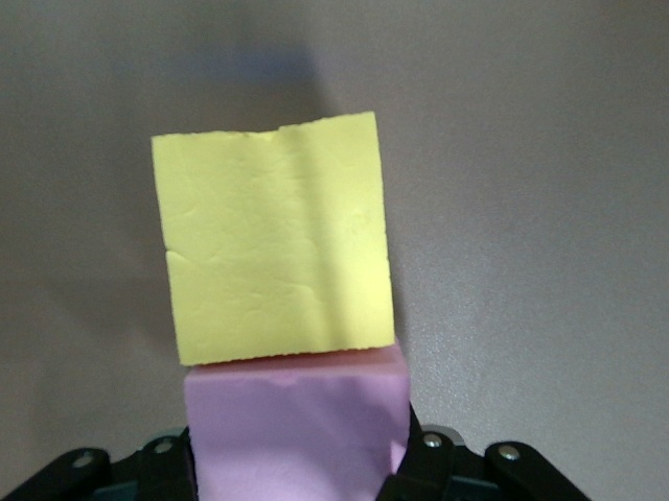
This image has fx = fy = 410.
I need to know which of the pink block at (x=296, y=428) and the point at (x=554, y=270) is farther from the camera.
the point at (x=554, y=270)

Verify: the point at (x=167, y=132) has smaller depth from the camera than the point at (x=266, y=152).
no

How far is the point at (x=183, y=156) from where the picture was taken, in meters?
~0.109 meters

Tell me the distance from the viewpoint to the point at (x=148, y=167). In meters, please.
~0.161 meters

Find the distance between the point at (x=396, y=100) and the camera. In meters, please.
~0.162 meters

